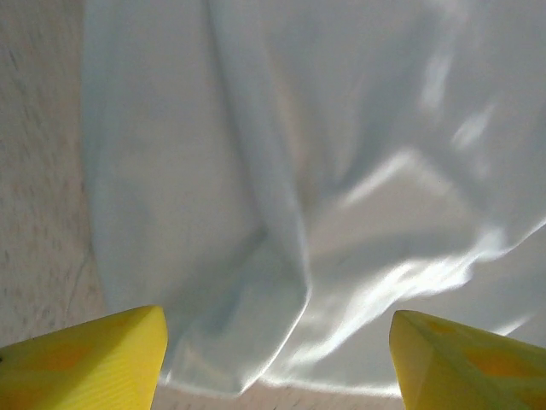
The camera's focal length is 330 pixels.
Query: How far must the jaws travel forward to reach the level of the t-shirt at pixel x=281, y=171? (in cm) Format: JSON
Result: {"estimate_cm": 12.4}
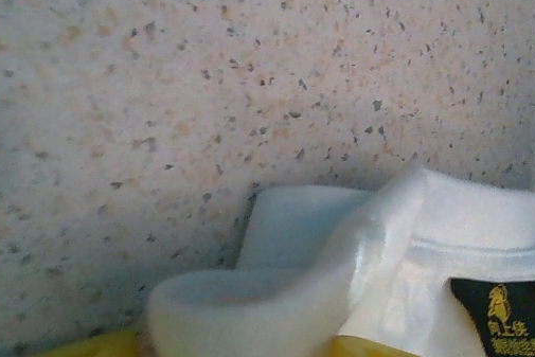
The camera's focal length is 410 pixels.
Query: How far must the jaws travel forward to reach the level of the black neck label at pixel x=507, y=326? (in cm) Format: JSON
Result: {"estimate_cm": 3.5}
